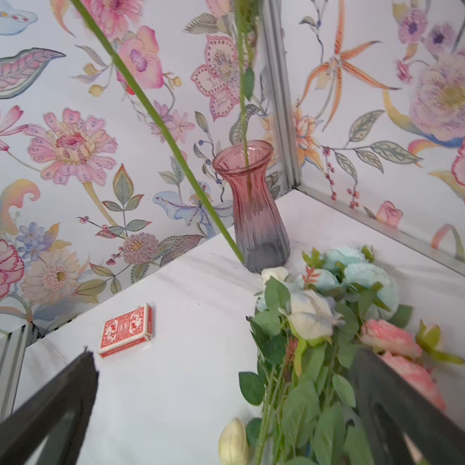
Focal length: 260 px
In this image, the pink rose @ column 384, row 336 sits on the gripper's right.
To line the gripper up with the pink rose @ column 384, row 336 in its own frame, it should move 18.3 centimetres to the right and 15.1 centimetres down.
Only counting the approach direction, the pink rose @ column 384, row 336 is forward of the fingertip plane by 14.9 centimetres.
